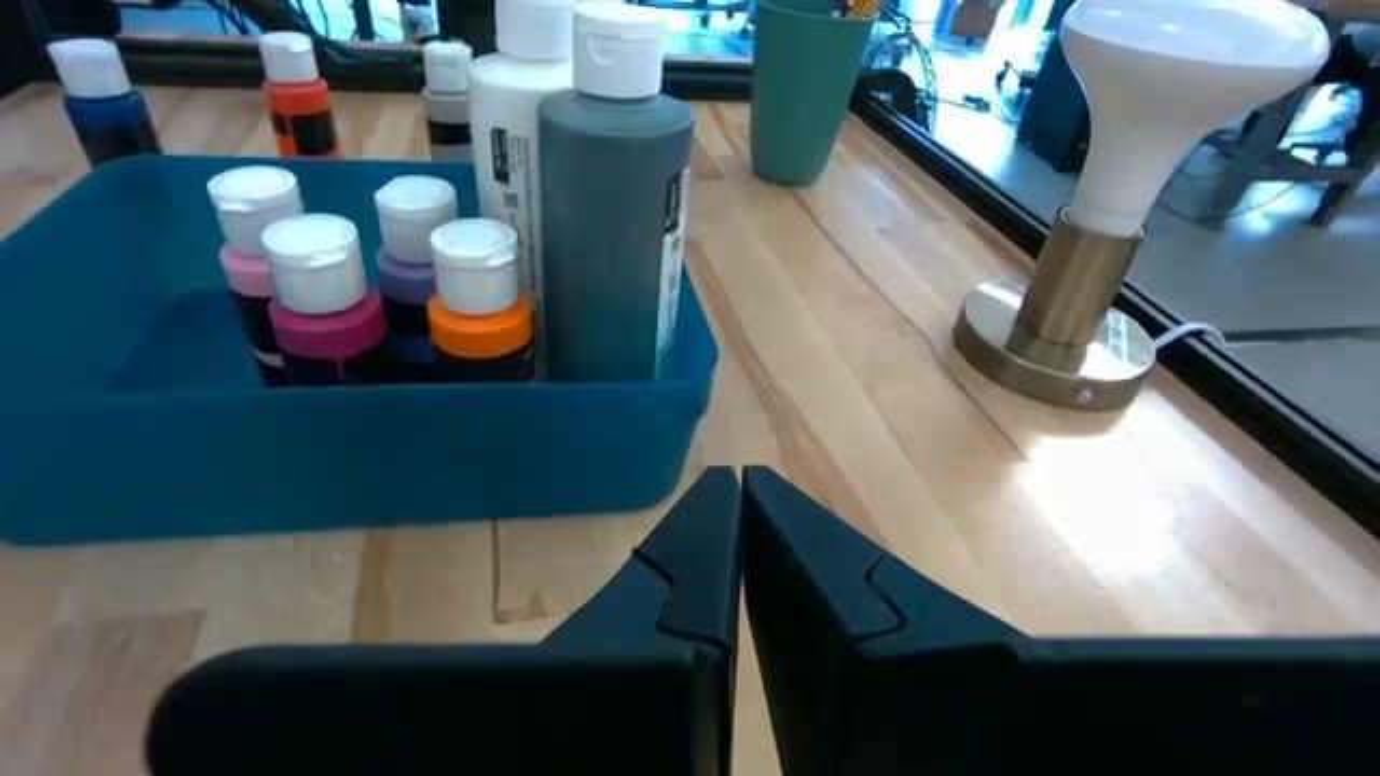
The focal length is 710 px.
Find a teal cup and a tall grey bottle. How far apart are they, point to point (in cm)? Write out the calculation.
Teal cup: pixel (807, 50), depth ≈ 47.8 cm
Tall grey bottle: pixel (615, 130), depth ≈ 20.3 cm
Gap across the image ≈ 18.6 cm
Depth gap = 47.8 - 20.3 = 27.5 cm
Straight-line distance = sqrt(gap across the image^2 + depth gap^2) = sqrt(18.6^2 + 27.5^2) = 33.2 cm
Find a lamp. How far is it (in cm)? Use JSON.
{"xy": [1180, 61], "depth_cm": 25.5}
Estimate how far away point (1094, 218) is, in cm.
32.4
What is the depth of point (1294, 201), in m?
3.445
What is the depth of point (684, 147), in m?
0.215
